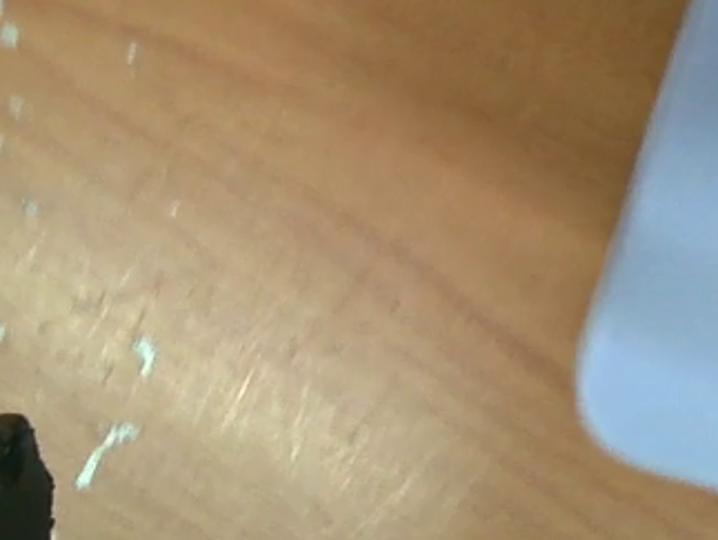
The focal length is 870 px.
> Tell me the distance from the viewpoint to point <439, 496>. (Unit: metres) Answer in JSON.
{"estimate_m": 0.163}
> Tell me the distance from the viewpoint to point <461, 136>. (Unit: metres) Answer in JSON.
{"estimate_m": 0.142}
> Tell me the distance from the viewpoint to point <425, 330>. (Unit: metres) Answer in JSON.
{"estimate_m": 0.154}
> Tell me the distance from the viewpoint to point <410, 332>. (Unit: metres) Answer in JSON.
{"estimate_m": 0.155}
